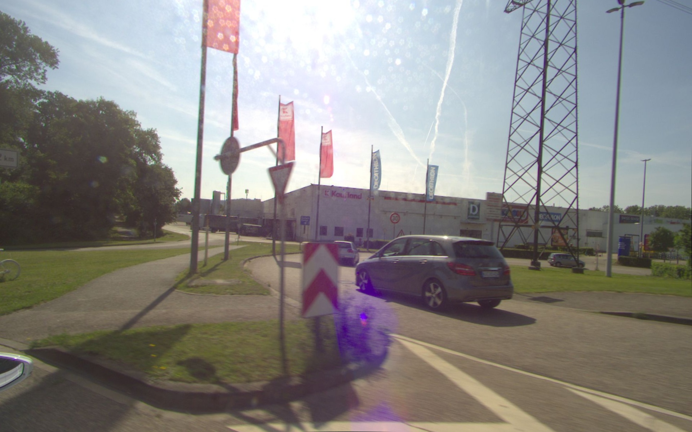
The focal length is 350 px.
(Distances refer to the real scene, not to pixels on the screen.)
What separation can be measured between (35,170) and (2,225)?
55.0 m

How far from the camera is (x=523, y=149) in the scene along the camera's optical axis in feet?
107

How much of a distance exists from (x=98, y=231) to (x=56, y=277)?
3456cm

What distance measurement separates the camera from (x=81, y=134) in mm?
38061

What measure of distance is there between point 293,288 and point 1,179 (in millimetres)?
48557

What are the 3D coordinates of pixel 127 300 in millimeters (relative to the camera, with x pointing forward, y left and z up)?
(7620, 4718, -1610)

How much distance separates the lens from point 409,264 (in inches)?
315

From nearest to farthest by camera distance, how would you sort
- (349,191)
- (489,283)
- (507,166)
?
(489,283) → (507,166) → (349,191)

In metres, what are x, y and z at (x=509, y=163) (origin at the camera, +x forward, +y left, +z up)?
(33.90, -15.65, 5.46)

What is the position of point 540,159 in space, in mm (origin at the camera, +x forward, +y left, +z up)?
(30404, -16652, 5194)

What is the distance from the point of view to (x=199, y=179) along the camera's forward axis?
11.3 meters

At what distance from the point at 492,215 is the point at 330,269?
9468mm

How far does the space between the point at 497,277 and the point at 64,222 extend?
43391 millimetres

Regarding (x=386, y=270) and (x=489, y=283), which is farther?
(x=386, y=270)

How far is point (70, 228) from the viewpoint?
117 ft

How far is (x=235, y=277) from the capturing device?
10773 mm

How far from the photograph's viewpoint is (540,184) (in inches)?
1193

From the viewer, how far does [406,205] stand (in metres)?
66.6

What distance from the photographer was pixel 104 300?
7.69m

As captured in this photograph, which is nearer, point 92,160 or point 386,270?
point 386,270

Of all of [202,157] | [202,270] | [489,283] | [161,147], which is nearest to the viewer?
[489,283]

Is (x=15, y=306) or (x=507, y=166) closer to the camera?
(x=15, y=306)

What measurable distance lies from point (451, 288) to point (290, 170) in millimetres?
3956
